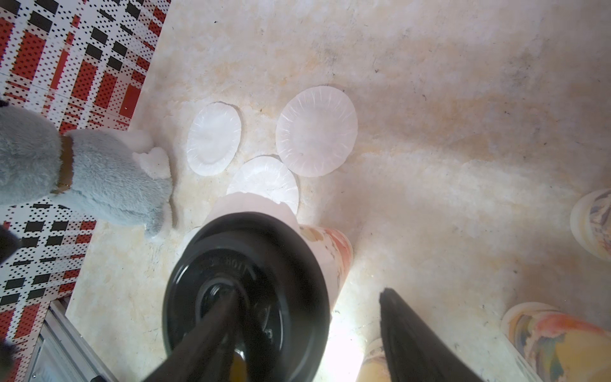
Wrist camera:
What depth does the camera see the spot at (63,38) at (centimetres)? Roughly is fine.
38 centimeters
Camera-wise, the grey plush toy at (98,171) or the black lid at (280,261), which is closer?
the black lid
which one closer to camera, the spot at (445,255) or the spot at (139,335)?
the spot at (445,255)
